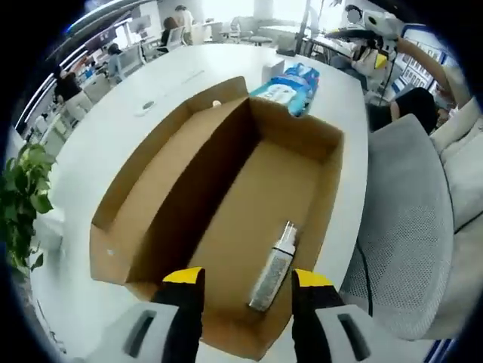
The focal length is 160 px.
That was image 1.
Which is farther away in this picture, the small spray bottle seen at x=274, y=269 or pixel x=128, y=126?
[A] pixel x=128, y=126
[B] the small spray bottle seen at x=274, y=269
A
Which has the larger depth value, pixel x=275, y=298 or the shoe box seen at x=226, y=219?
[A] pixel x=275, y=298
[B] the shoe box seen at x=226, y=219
B
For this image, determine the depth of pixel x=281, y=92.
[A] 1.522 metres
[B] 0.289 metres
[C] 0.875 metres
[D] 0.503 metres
B
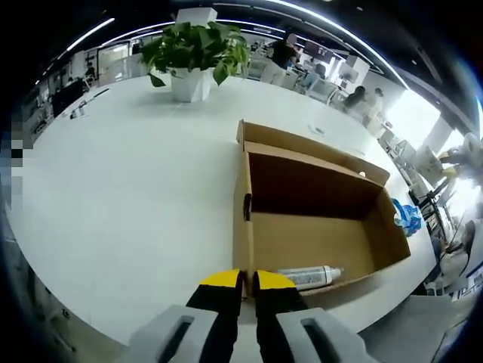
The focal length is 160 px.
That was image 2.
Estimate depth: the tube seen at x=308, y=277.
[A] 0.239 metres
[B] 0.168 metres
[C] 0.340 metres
B
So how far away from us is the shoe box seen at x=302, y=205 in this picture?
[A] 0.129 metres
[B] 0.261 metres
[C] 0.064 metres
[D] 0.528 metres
B
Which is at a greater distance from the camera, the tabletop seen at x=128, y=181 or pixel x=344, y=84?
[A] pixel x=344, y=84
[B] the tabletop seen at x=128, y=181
A
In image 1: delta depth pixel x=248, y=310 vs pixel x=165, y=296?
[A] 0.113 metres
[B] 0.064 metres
A
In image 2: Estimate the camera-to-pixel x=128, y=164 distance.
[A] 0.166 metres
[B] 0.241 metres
B
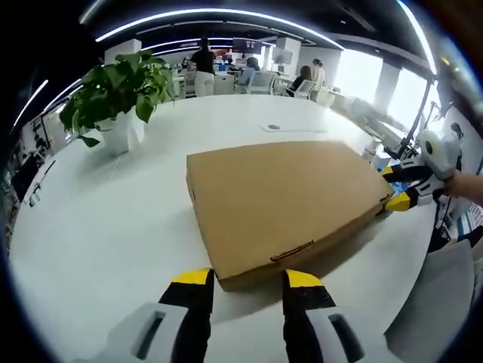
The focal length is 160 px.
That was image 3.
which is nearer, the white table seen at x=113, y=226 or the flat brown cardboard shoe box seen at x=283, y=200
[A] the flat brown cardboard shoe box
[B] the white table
A
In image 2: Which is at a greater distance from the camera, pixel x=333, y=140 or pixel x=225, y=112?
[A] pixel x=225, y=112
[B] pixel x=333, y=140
B
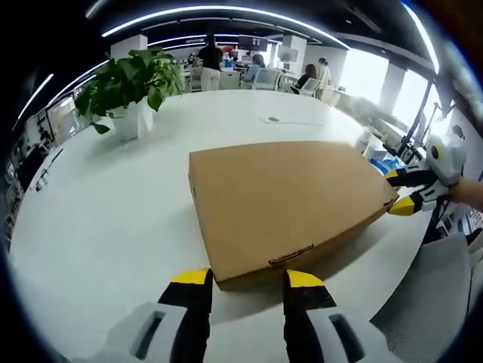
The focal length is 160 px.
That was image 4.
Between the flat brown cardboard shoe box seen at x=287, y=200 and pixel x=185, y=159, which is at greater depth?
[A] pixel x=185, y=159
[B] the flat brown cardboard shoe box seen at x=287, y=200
A
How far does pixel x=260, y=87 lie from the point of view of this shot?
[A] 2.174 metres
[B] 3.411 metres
A
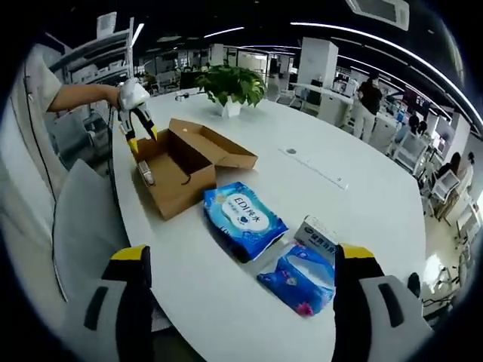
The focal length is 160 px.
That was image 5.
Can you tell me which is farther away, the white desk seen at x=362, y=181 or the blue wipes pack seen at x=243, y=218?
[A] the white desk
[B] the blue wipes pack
A
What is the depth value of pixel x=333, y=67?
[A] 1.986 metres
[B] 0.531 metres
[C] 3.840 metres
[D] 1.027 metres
C
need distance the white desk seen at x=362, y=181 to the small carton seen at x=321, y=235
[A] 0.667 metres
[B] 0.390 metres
B
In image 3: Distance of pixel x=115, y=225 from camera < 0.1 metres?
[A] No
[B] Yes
A
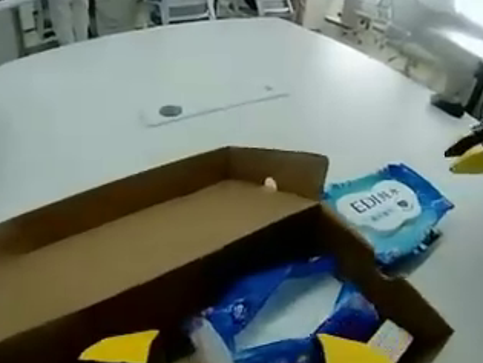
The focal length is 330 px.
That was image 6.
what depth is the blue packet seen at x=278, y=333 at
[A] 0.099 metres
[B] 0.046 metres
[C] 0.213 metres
C
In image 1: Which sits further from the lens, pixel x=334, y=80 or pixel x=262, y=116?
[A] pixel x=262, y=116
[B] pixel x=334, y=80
B
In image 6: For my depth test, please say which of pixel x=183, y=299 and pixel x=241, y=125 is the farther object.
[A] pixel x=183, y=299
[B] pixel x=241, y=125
B
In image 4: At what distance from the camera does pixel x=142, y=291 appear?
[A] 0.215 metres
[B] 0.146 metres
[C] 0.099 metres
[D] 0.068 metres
B
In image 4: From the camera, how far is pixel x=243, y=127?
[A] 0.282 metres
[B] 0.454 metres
B
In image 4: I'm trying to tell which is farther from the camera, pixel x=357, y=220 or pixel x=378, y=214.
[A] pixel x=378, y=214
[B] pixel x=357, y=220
A
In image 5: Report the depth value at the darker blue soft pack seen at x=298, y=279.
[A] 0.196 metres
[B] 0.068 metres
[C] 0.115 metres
A
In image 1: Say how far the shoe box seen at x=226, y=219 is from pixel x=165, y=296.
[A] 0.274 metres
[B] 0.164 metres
B
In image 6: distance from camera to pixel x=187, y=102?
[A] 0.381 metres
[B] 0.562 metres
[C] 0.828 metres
B
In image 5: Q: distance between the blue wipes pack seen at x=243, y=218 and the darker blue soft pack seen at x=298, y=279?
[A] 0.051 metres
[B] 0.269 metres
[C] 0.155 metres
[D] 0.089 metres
C
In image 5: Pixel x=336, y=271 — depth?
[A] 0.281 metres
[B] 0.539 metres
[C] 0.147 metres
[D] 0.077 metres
D
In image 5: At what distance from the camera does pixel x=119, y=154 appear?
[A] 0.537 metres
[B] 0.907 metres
A
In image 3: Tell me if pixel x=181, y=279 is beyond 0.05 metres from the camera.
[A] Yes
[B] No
A
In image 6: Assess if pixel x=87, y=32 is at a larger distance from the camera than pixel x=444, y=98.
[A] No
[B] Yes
B
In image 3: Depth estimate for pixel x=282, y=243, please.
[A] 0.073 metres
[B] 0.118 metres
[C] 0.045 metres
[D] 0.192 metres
B
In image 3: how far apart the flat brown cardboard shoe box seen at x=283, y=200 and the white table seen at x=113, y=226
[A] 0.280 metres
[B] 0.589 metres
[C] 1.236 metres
A
